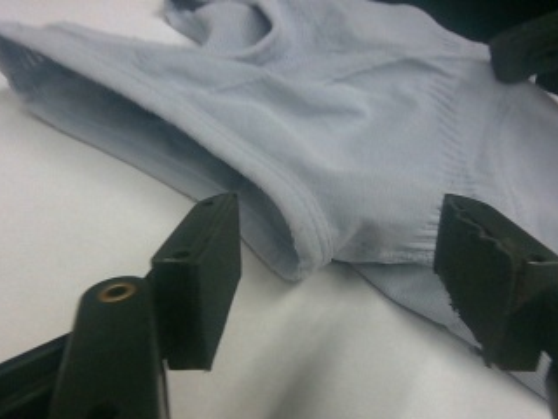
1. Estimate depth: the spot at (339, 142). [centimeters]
Around 18.0 centimeters.
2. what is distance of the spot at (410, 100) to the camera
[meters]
It's about 0.201 meters away.
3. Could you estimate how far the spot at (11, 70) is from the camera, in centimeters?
The camera is 20.0 centimeters from the spot at (11, 70).
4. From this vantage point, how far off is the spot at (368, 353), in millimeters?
Around 146 millimeters.
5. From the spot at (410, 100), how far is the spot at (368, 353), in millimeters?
Just about 134 millimeters.
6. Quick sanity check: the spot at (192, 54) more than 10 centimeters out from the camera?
yes
